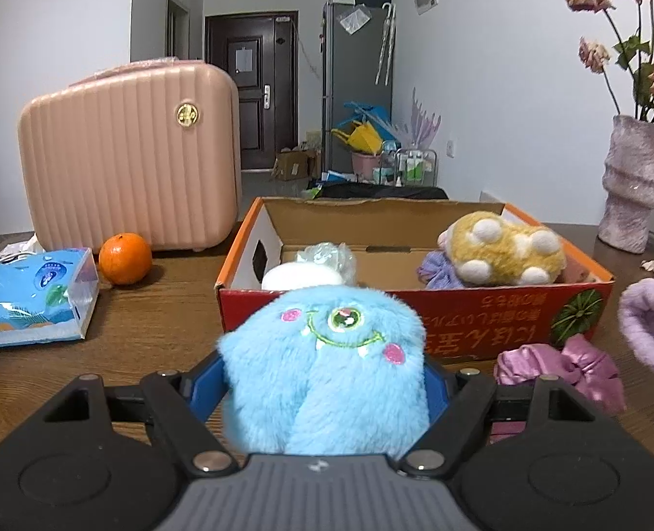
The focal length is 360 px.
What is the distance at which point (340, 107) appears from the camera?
9.062ft

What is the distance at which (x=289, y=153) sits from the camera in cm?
412.3

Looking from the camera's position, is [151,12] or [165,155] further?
[151,12]

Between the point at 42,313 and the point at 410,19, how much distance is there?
2.713m

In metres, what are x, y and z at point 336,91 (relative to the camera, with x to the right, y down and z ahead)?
(0.083, -1.406, 2.718)

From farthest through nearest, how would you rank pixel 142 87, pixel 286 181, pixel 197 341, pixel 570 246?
pixel 286 181, pixel 142 87, pixel 570 246, pixel 197 341

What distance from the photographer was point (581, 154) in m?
0.852

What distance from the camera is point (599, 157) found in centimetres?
77.5

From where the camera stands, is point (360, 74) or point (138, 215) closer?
point (138, 215)

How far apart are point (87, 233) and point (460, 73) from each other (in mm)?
1775

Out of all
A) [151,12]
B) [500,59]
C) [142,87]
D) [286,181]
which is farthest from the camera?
[286,181]

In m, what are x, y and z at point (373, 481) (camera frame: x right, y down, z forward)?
(0.008, 0.037, 0.054)

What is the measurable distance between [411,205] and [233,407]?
37.6 cm

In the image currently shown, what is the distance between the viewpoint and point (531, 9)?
90.6 centimetres

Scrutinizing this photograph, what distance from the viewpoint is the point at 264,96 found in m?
4.237

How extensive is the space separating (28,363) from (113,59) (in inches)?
104.59

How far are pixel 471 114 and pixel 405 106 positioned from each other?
3.479ft

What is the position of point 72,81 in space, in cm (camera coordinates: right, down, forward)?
(-189.5, -138.1, 196.9)

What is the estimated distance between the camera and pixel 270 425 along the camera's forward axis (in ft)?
0.358

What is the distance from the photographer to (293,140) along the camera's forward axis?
454.8 cm

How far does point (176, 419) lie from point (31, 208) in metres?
0.489

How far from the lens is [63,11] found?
5.534 ft
